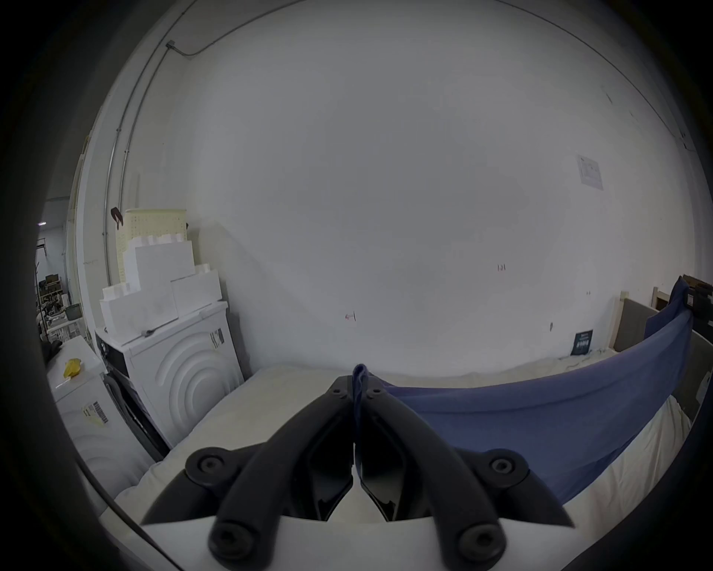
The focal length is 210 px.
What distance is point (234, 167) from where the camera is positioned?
2.839 ft

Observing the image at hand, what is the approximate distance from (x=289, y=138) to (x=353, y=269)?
689 millimetres

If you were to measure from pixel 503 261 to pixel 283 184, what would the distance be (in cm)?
100.1

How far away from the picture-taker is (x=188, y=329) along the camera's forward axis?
0.654 metres

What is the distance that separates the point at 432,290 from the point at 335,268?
1.334ft

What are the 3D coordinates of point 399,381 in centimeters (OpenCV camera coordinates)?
(18.3, 41.4, 84.7)

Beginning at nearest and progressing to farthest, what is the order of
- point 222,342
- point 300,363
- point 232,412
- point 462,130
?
point 232,412 < point 462,130 < point 222,342 < point 300,363

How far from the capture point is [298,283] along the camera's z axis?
914 mm

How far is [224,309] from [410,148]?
1.091 meters

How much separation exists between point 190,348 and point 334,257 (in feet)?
2.342

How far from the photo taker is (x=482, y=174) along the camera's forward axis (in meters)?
0.675

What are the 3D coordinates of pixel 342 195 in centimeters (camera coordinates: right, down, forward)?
(-5.8, -36.7, 80.4)

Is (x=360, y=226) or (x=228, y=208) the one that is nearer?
(x=360, y=226)

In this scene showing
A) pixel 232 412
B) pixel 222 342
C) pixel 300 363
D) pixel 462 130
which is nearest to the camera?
pixel 232 412

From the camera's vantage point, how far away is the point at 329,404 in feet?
0.263

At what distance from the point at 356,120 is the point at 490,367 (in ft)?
4.135

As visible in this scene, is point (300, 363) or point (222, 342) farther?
point (300, 363)

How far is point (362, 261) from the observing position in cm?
84.1

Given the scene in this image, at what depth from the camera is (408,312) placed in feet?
2.768

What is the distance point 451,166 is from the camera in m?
0.696

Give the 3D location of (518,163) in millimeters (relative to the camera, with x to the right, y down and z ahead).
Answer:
(690, -527, 624)

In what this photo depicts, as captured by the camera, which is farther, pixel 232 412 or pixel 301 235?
pixel 301 235

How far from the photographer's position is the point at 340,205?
0.813m
